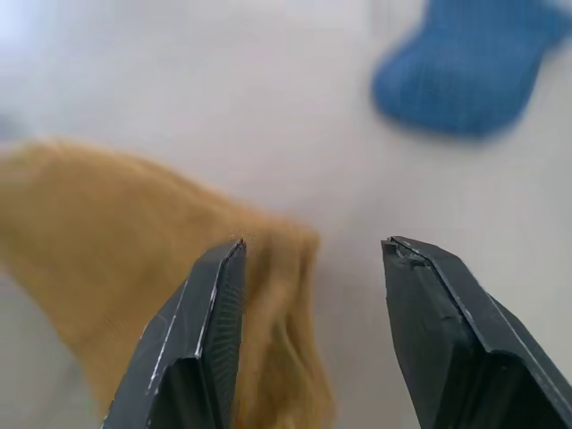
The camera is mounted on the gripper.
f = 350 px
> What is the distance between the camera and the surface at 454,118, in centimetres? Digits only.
19.8
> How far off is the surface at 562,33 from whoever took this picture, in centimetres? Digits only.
21.7
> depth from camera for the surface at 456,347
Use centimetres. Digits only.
6.0
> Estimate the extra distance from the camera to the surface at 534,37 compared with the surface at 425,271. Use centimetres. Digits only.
13.8
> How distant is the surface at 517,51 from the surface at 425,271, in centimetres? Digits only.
20.0
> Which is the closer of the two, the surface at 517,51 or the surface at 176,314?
surface at 176,314
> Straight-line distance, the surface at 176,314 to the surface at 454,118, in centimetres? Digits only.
19.2
